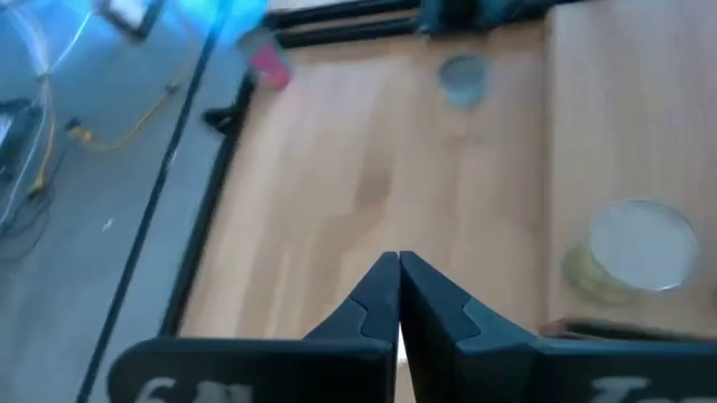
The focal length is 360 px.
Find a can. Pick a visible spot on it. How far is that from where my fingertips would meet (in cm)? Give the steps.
Where the fingertips would meet: at (395, 268), depth: about 11.0 cm
Can: at (633, 259), depth: about 25.7 cm
Forward = object depth - fingertip depth = 25.7 - 11.0 = 14.7 cm
Right of the fingertips: about 18.5 cm
Down from the fingertips: about 2.0 cm
Distance = sqrt(forward^2 + right^2 + down^2) = sqrt(14.7^2 + 18.5^2 + 2.0^2) = 23.7 cm
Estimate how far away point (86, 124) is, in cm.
228.6
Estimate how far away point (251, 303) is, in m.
0.507
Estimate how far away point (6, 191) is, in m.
2.325
